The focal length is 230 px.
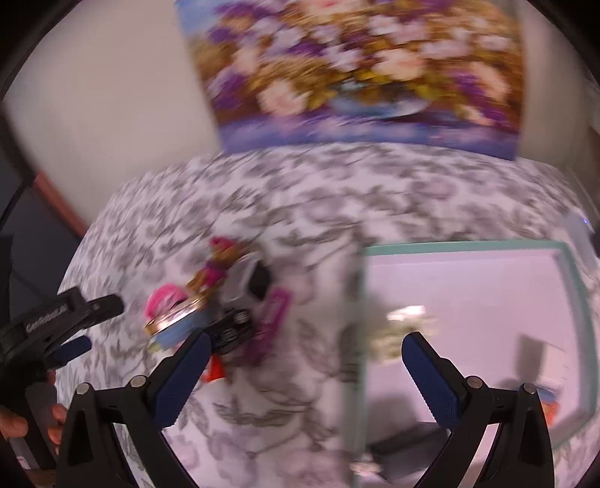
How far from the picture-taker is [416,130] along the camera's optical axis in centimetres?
30.9

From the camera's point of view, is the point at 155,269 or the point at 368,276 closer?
the point at 368,276

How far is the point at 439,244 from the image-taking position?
0.641 feet

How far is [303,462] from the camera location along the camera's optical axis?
0.143 metres

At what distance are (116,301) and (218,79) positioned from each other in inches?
15.79

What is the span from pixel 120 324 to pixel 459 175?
0.557 meters

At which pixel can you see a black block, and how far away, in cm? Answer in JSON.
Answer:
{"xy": [409, 443], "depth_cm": 10.7}

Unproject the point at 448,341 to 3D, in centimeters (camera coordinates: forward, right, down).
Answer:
(17.0, 13.0, 6.9)

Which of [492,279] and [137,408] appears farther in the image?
[492,279]

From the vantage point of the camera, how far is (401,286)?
20.8 cm

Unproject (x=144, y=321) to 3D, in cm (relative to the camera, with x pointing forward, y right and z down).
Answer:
(25.2, -21.7, 7.8)

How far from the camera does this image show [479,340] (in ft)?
0.526

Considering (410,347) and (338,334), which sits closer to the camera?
(410,347)

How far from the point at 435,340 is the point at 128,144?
0.824 m

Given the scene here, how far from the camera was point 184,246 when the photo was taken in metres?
0.308

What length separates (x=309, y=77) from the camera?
284 mm

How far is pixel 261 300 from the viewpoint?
9.02 inches

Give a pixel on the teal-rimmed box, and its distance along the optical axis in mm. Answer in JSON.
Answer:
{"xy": [469, 244], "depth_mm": 188}

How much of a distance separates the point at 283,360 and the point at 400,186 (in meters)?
0.256
